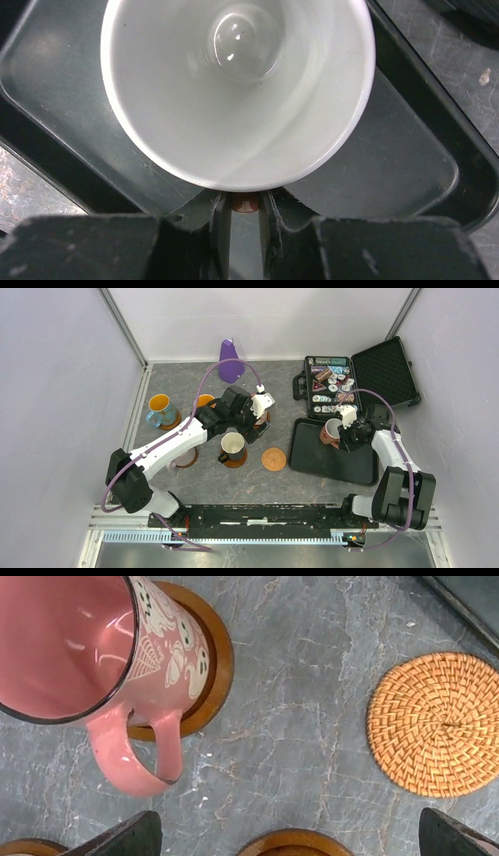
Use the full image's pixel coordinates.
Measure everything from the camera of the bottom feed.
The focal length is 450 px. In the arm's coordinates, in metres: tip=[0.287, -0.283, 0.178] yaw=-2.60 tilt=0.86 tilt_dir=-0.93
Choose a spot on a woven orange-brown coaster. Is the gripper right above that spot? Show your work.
Woven orange-brown coaster: pixel (443, 723)
Going straight down, the gripper lands at: (317, 784)
Error right in the image: about 0.085 m
Error up in the image: about 0.040 m
Image right, in the arm's axes = (cos(yaw), sin(yaw)) = (cos(-2.60), sin(-2.60)) = (-0.857, -0.516)
Image up, in the arm's axes = (-sin(yaw), cos(yaw)) = (0.516, -0.857)
Move = error right * image right + error up * image up = 0.085 * (-0.857, -0.516) + 0.040 * (0.516, -0.857) = (-0.052, -0.078) m
Goal = tip + move = (0.287, -0.283) + (-0.052, -0.078) = (0.235, -0.361) m
Length of the move = sqrt((-0.052)^2 + (-0.078)^2) = 0.094 m
Lined up (within 0.02 m)? 0.094 >= 0.02, so no
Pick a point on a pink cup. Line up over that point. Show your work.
Pink cup: pixel (43, 622)
Going straight down, the gripper lands at: (317, 784)
Error right in the image: about -0.143 m
Error up in the image: about 0.093 m
Image right, in the arm's axes = (cos(yaw), sin(yaw)) = (cos(-2.60), sin(-2.60)) = (-0.857, -0.516)
Image up, in the arm's axes = (-sin(yaw), cos(yaw)) = (0.516, -0.857)
Move = error right * image right + error up * image up = -0.143 * (-0.857, -0.516) + 0.093 * (0.516, -0.857) = (0.171, -0.006) m
Goal = tip + move = (0.287, -0.283) + (0.171, -0.006) = (0.458, -0.289) m
Length of the move = sqrt(0.171^2 + (-0.006)^2) = 0.171 m
Lined up to begin with (within 0.02 m)? 0.171 >= 0.02, so no
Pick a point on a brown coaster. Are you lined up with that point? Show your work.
Brown coaster: pixel (298, 847)
Going straight down, the gripper lands at: (317, 784)
Error right in the image: about -0.012 m
Error up in the image: about -0.044 m
Image right, in the arm's axes = (cos(yaw), sin(yaw)) = (cos(-2.60), sin(-2.60)) = (-0.857, -0.516)
Image up, in the arm's axes = (-sin(yaw), cos(yaw)) = (0.516, -0.857)
Move = error right * image right + error up * image up = -0.012 * (-0.857, -0.516) + (-0.044) * (0.516, -0.857) = (-0.012, 0.044) m
Goal = tip + move = (0.287, -0.283) + (-0.012, 0.044) = (0.275, -0.239) m
Length of the move = sqrt((-0.012)^2 + 0.044^2) = 0.046 m
Lined up (within 0.02 m)? 0.046 >= 0.02, so no
